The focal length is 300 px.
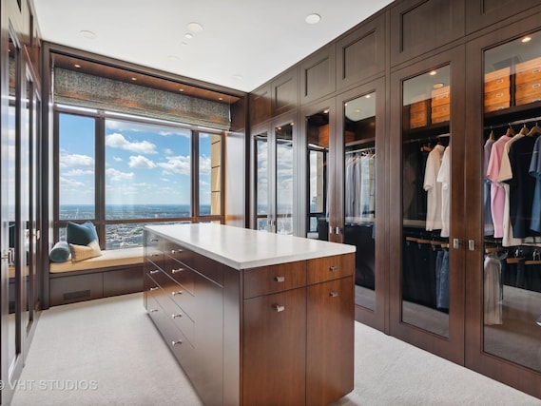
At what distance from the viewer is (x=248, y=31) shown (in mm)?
3257

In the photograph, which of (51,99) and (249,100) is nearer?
(51,99)

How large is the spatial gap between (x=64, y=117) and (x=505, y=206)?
5.10 meters

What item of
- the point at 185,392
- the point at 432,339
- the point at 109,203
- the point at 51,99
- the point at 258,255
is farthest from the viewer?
the point at 109,203

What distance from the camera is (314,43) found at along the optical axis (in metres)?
3.47

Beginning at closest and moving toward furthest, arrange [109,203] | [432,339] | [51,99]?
[432,339], [51,99], [109,203]

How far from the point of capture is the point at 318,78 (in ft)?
11.9

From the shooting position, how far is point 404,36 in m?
2.70

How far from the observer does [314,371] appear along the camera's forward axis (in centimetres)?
170

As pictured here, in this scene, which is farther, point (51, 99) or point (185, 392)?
point (51, 99)

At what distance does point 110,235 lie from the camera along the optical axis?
14.9 feet

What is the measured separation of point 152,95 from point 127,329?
3.33m

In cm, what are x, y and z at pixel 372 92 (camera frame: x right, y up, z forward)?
(101, 109, 299)

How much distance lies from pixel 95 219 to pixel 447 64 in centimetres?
467

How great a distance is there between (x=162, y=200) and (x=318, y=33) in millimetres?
3448

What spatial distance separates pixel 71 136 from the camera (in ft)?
13.8

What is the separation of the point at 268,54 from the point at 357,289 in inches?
117

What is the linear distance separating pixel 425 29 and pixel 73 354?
3.94 m

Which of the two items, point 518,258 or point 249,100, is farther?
point 249,100

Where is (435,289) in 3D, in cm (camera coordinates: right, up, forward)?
(138, -72, 253)

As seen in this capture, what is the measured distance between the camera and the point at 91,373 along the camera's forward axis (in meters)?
2.15

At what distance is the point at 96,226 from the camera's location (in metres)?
4.42

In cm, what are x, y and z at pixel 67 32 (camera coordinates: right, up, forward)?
(-221, 186, 325)
